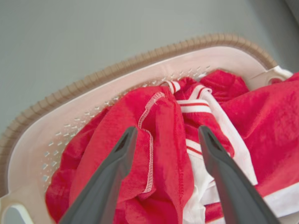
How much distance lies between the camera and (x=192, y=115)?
189 millimetres

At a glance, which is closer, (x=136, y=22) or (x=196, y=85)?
(x=196, y=85)

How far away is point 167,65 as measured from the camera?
0.567 feet

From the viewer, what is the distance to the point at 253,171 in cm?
14.2

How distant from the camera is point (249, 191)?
54 mm

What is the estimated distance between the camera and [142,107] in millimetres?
164

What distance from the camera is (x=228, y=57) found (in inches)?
7.15

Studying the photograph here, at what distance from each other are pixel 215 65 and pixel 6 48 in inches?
15.02

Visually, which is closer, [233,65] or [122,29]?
[233,65]

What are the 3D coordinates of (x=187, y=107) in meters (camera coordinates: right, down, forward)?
(0.050, -0.006, 0.195)

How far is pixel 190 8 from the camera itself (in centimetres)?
32.4

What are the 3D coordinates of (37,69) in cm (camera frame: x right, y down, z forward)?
(-20.9, -8.0, 30.1)

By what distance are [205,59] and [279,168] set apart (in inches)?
5.76

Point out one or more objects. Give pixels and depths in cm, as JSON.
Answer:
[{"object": "clothing", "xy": [276, 124], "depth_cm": 14.2}, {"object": "basket", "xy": [151, 70], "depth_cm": 17.0}]

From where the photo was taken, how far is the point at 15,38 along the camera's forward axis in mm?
307

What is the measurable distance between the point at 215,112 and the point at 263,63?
79 millimetres

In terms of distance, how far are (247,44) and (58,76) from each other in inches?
12.26

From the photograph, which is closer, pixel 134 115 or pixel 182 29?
pixel 134 115
